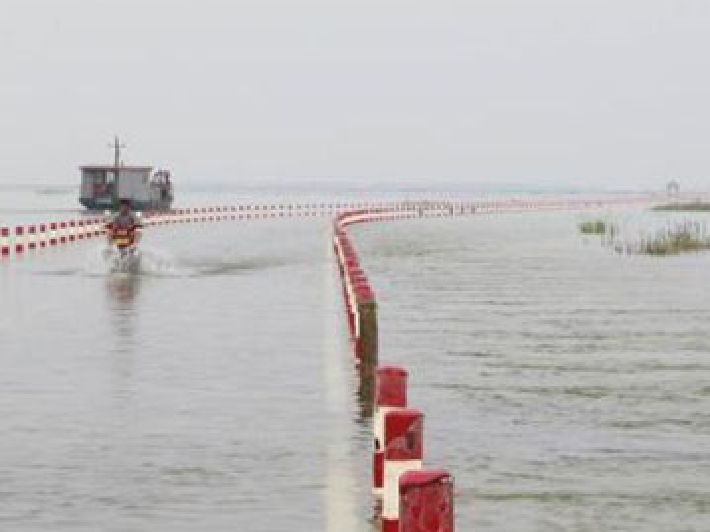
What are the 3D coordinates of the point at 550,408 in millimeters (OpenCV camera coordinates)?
(1704, 1239, 19684)

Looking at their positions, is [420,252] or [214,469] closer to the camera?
[214,469]

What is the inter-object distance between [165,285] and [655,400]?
19.9 m

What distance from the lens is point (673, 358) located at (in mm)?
25795

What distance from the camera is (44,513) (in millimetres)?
12697

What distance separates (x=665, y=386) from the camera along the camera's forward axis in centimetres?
2210

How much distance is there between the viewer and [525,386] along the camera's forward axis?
21746 millimetres

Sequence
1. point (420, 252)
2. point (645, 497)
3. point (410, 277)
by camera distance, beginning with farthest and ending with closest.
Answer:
point (420, 252)
point (410, 277)
point (645, 497)

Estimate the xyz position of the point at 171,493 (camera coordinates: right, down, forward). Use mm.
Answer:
(-1102, 1362, 13576)

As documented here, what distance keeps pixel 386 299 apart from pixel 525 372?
1343cm

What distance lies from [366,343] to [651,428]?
2869 mm

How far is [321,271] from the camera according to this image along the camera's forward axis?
1803 inches

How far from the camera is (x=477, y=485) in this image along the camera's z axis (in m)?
14.4

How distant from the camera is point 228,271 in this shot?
45658 mm

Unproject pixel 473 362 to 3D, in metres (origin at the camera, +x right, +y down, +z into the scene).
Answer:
(1.28, 1.05, 24.45)

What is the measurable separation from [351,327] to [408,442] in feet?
53.0

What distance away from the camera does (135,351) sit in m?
24.9

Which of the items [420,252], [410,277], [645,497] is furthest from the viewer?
[420,252]

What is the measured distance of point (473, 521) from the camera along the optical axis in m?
12.7

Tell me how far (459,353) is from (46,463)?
11.4m

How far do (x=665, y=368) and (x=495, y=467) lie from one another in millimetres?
9306

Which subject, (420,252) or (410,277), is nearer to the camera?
(410,277)

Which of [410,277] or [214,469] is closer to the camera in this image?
[214,469]
